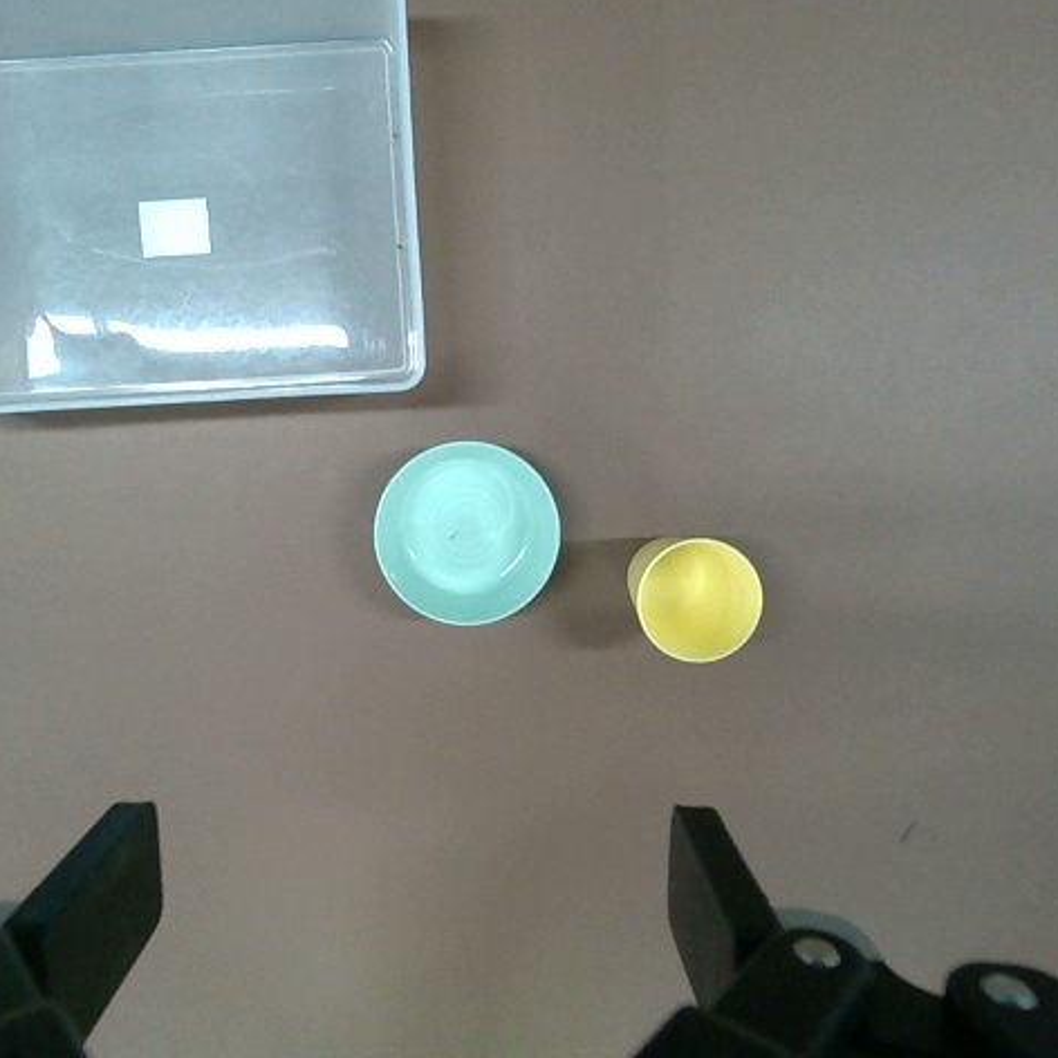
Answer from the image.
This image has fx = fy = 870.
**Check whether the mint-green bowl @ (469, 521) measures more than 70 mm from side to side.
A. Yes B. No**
A.

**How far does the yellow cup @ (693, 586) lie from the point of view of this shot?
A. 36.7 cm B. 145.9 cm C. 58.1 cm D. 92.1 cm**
C.

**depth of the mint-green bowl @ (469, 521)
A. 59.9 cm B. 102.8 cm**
A.

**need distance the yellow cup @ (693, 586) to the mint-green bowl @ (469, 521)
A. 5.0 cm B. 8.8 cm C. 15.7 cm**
C.

